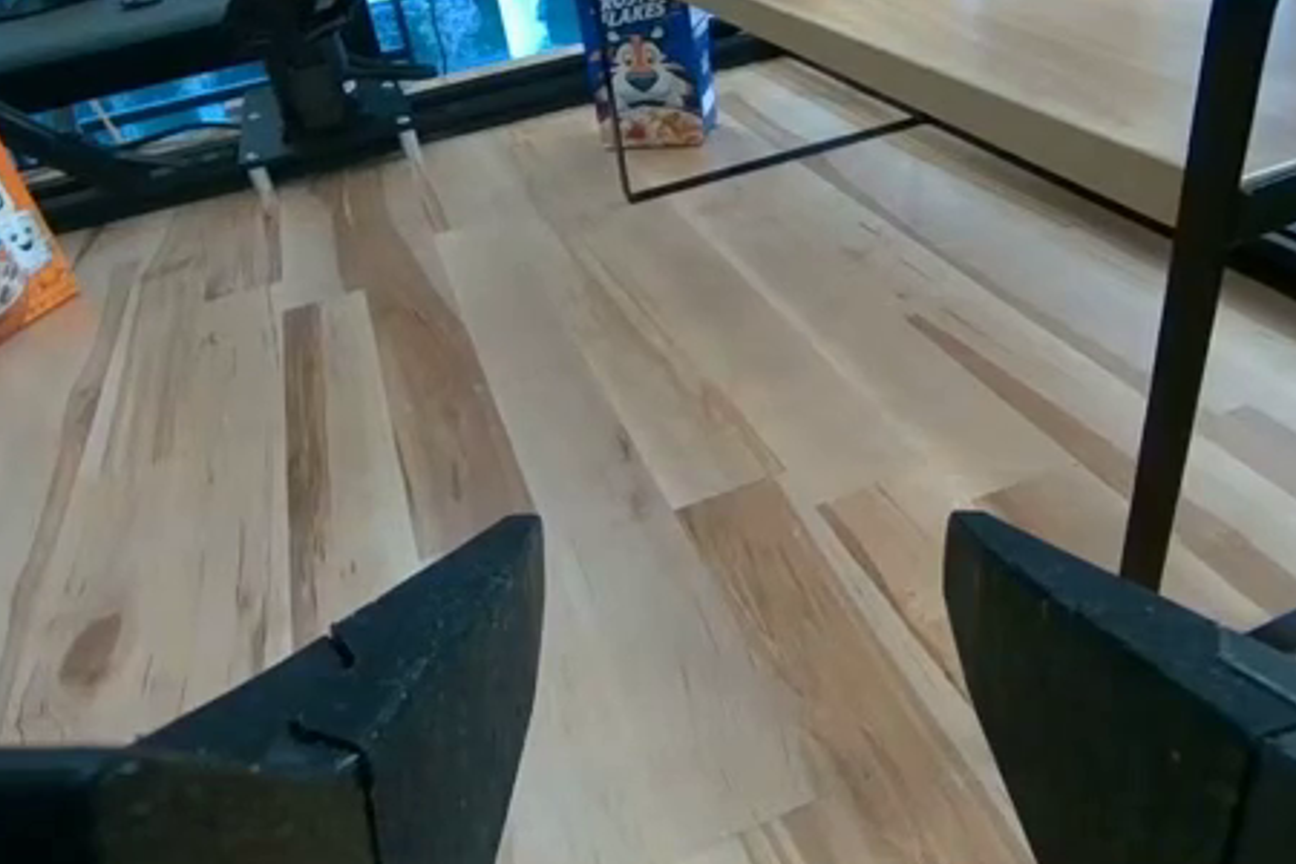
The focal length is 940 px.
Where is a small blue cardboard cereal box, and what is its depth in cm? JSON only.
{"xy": [655, 41], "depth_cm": 59.1}
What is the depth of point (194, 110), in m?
0.82
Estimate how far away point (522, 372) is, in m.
0.42
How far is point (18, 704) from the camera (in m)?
0.29
